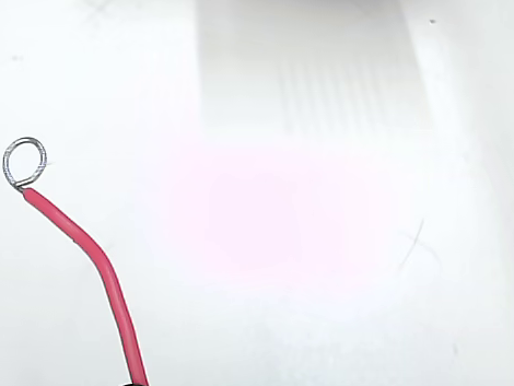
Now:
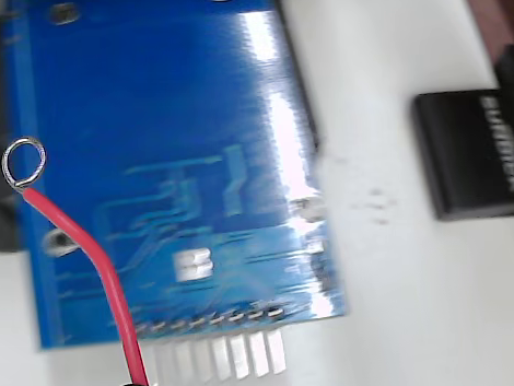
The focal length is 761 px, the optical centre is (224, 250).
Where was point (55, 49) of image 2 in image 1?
out of view
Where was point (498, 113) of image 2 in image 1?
out of view
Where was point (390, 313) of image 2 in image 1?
[507, 48]
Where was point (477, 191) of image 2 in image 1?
out of view
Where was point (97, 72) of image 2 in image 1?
out of view
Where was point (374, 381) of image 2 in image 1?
[500, 91]
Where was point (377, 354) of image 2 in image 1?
[500, 73]
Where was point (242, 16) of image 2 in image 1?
out of view
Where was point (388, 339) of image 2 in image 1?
[508, 64]
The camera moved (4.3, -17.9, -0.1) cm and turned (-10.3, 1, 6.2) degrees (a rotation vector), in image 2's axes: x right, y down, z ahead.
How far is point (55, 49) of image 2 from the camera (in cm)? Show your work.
In image 1: out of view, so can't triangulate
Depth ~ 22.3 cm
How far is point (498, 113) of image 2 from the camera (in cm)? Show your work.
In image 1: out of view, so can't triangulate
Depth ~ 28.6 cm
